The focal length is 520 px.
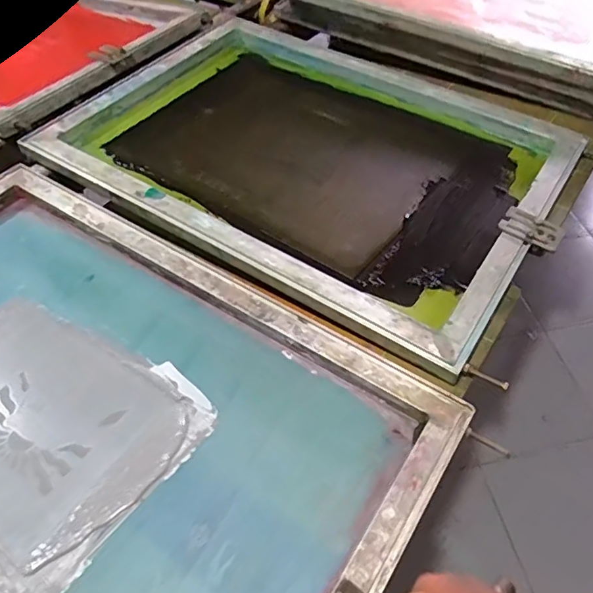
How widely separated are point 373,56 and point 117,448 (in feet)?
3.292

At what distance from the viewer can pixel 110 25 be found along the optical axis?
1.300 metres

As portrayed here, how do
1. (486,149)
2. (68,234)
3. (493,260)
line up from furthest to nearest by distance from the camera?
(486,149) > (68,234) > (493,260)

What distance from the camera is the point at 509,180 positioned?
0.850 metres

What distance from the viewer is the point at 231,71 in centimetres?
108.4

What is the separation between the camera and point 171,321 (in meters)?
0.652

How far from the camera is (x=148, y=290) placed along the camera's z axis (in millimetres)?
686

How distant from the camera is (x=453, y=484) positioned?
1492mm

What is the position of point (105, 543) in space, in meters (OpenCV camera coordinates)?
(-0.179, 0.231, 0.487)

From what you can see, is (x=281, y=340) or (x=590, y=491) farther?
(x=590, y=491)

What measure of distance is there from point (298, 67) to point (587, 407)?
1388 mm

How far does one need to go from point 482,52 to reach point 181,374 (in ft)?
2.814

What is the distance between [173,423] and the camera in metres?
0.562

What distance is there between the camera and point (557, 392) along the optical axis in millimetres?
1697

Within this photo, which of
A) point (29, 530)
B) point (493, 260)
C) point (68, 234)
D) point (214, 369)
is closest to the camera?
point (29, 530)

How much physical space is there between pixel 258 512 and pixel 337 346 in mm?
197

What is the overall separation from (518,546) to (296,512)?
1230 mm

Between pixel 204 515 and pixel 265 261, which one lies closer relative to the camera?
pixel 204 515

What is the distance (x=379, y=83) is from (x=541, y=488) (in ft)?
3.948

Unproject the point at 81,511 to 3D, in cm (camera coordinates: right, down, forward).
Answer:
(-20.7, 20.8, 50.5)

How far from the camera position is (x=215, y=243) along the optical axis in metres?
0.714

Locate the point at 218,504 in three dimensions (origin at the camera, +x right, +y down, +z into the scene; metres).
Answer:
(-0.075, 0.201, 0.501)

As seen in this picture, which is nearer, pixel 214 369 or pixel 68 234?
pixel 214 369
